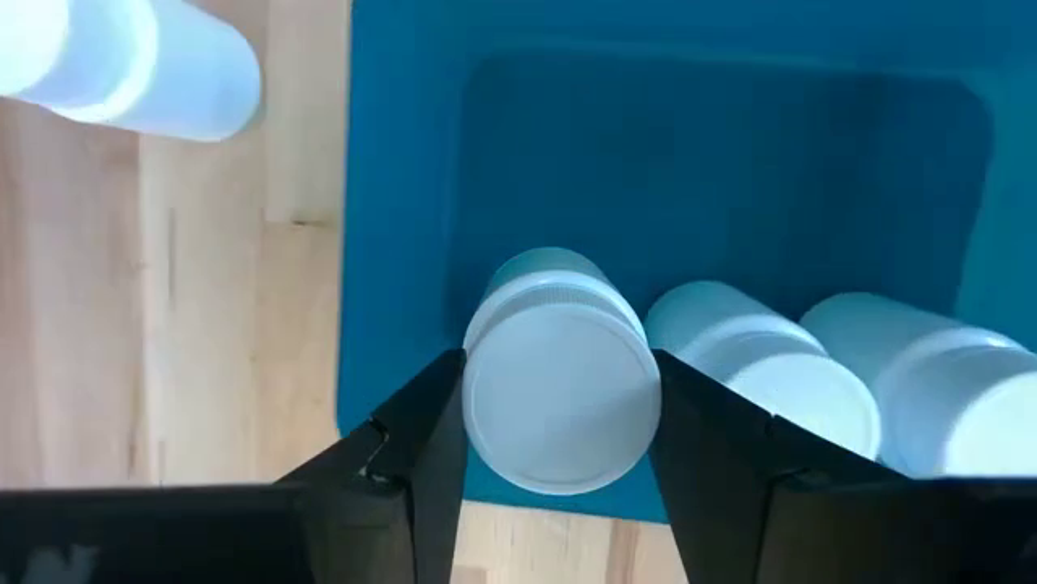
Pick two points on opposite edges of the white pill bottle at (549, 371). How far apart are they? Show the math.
True span ≈ 3.4 cm
Endpoints: (465, 371), (658, 371)
Span in the image = 658 - 465 = 193 px
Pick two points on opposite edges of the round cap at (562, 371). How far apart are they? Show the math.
True span ≈ 3.5 cm
Endpoints: (562, 304), (562, 493)
Span in the image = 493 - 304 = 189 px
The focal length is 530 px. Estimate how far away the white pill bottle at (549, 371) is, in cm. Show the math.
Depth = focal length * true span / span in the image = 530 * 3.4 / 193 = 9.3 cm
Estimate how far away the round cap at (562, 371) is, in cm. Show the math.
Depth = focal length * true span / span in the image = 530 * 3.5 / 189 = 9.8 cm
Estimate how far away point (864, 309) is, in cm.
14.9
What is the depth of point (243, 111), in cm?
17.5
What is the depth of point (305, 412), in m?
0.195
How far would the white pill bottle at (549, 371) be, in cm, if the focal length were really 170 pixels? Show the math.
Depth = focal length * true span / span in the image = 170 * 3.4 / 193 = 3.0 cm
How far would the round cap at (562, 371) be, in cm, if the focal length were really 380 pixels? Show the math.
Depth = focal length * true span / span in the image = 380 * 3.5 / 189 = 7.0 cm
